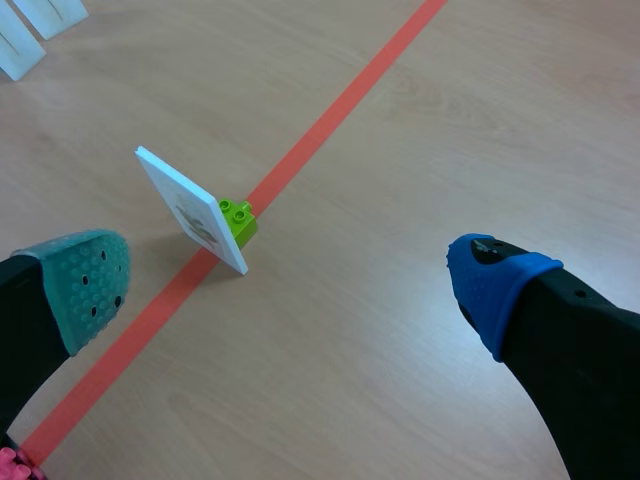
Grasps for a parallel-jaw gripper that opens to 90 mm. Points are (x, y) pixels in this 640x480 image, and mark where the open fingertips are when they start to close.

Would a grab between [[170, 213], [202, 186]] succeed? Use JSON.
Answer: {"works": true}

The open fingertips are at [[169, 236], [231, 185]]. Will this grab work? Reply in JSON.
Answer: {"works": true}

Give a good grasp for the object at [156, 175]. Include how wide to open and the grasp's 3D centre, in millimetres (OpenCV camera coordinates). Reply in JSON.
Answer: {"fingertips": [[173, 219], [207, 185]], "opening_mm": 31, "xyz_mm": [-88, -23, 253]}

